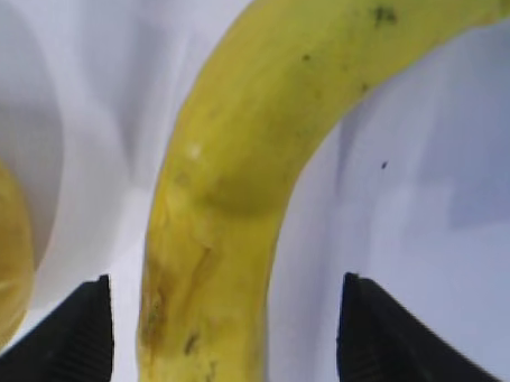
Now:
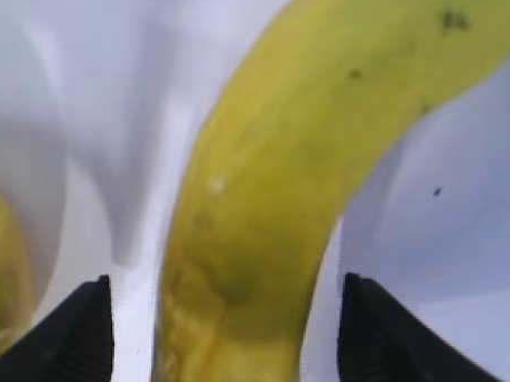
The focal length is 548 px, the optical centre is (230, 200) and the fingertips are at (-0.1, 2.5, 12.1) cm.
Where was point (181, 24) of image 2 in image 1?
[163, 19]
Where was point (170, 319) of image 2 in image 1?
[156, 264]
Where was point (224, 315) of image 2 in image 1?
[202, 260]
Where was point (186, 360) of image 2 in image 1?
[169, 299]
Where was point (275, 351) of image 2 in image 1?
[244, 291]
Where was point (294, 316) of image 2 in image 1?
[260, 261]
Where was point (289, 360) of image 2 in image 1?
[257, 300]
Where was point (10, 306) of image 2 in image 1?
[16, 257]
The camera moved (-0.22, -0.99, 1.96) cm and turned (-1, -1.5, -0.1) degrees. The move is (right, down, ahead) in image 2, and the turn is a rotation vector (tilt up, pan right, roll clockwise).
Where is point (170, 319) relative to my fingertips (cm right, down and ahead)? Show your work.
In image 1: (156, 264)
Lens distortion: small
With the camera's turn undone = (156, 264) rotated by (1, 1.5, 0.1) degrees = (171, 254)
Disparity in y = 254 - 319 = -65 px
Pixels from centre = 254 - 200 = 54 px
Depth = (focal length * move down - pixels from centre * move ahead) / disparity = (548 * (-0.99) - 54 * 1.96) / (-65) = (-542.52 - 105.84) / (-65) = -648.36 / (-65) = 10.0 cm
Right of the camera = (x - centre x) * depth / focal length = (170 - 230) * 10.0 / 548 = -1.1 cm
Down from the camera = (y - centre y) * depth / focal length = (319 - 200) * 10.0 / 548 = 2.2 cm
Offset = (right, down, depth) - fingertips = (-1.1, 2.2, 10.0) - (-0.1, 2.5, 12.1) = (-1.0, -0.3, -2.1) cm
Would closing now pinch that exact spot? maybe
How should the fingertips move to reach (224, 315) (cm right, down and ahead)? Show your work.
In image 1: (202, 260)
Lens distortion: small
With the camera's turn undone = (202, 260) rotated by (1, 1.5, 0.1) degrees = (216, 250)
Disparity in y = 250 - 315 = -65 px
Pixels from centre = 250 - 200 = 50 px
Depth = (focal length * move down - pixels from centre * move ahead) / disparity = (548 * (-0.99) - 50 * 1.96) / (-65) = (-542.52 - 98) / (-65) = -640.52 / (-65) = 9.9 cm
Right of the camera = (x - centre x) * depth / focal length = (224 - 230) * 9.9 / 548 = -0.1 cm
Down from the camera = (y - centre y) * depth / focal length = (315 - 200) * 9.9 / 548 = 2.1 cm
Offset = (right, down, depth) - fingertips = (-0.1, 2.1, 9.9) - (-0.1, 2.5, 12.1) = (0.0, -0.4, -2.2) cm
Would closing now pinch that exact spot? maybe
